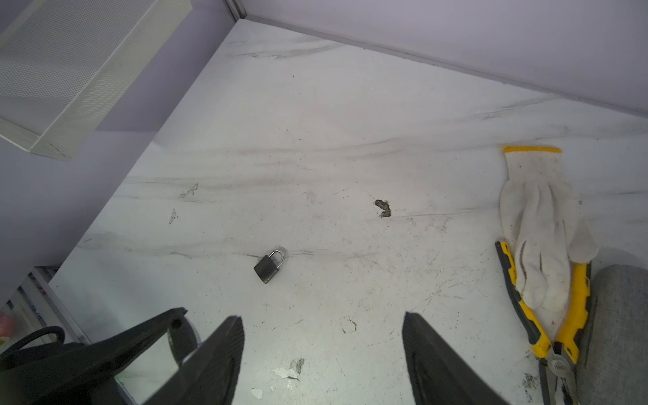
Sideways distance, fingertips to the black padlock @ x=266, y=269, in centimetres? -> 8.1 to the left
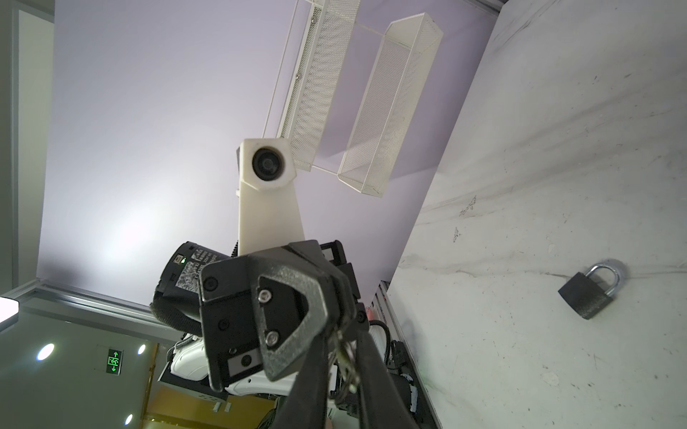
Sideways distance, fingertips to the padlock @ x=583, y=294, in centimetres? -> 23.8 to the right
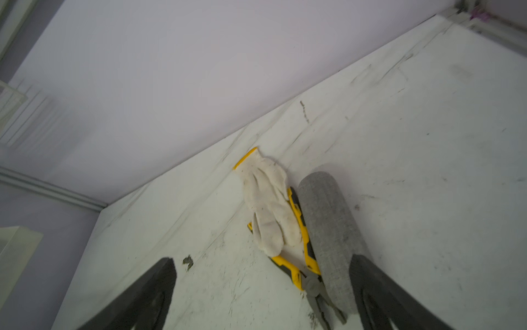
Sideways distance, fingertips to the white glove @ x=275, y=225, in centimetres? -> 2.6 to the right
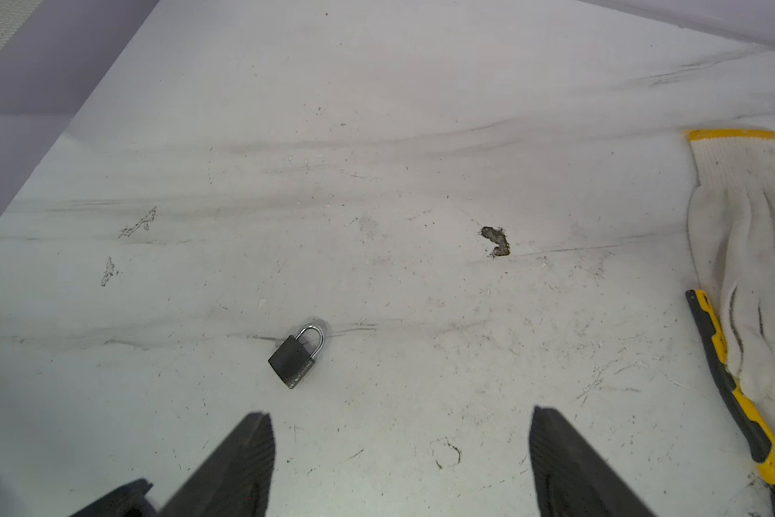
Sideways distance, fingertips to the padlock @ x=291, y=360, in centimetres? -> 8.8 to the left
